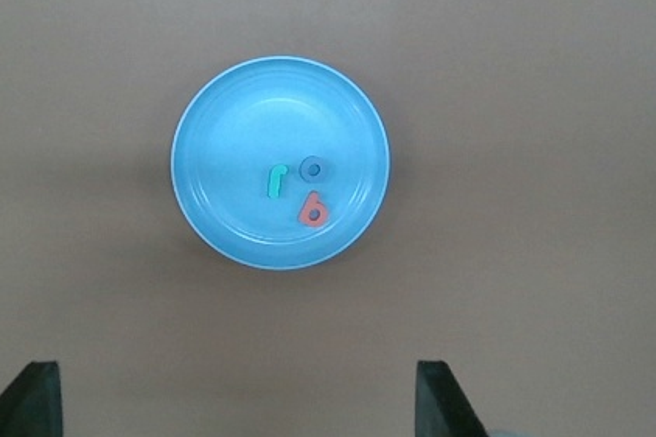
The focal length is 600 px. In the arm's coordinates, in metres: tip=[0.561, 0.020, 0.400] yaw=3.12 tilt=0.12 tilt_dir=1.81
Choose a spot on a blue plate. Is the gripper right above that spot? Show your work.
Blue plate: pixel (279, 159)
Spot straight below the gripper: (254, 127)
Offset right in the image ≈ 0.023 m
Offset up in the image ≈ -0.031 m
Image right, in the arm's axes = (cos(yaw), sin(yaw)) = (cos(3.12), sin(3.12)) = (-1.000, 0.022)
Image up, in the arm's axes = (-sin(yaw), cos(yaw)) = (-0.022, -1.000)
Move = offset right · image right + offset up · image up = 0.023 · (-1.000, 0.022) + (-0.031) · (-0.022, -1.000) = (-0.022, 0.032) m
New position = tip + move = (0.561, 0.020) + (-0.022, 0.032) = (0.539, 0.052) m
Length of the move = √((-0.022)² + 0.032²) = 0.039 m
Lined up (within 0.02 m)? 0.039 ≥ 0.02, so no
